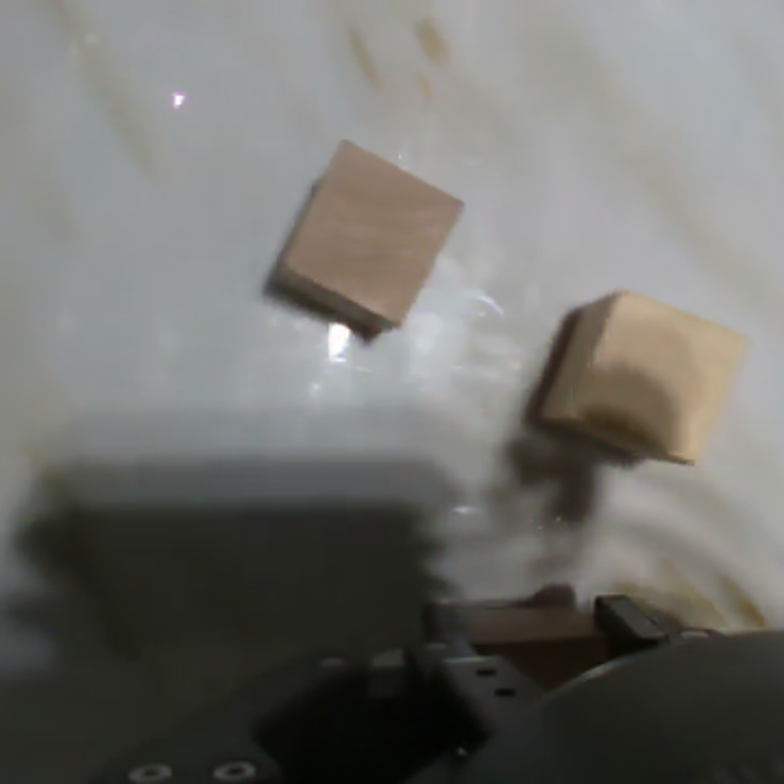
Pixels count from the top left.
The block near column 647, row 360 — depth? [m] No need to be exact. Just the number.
0.21
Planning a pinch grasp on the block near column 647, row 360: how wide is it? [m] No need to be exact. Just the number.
0.04
